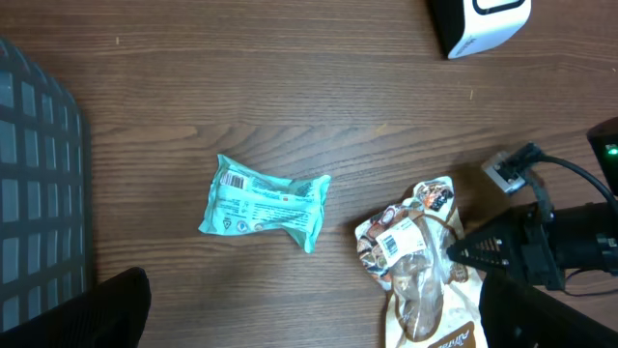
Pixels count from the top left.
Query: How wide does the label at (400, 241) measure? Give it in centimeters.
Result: about 3.4 centimeters
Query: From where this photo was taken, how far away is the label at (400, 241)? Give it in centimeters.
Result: about 35.1 centimeters
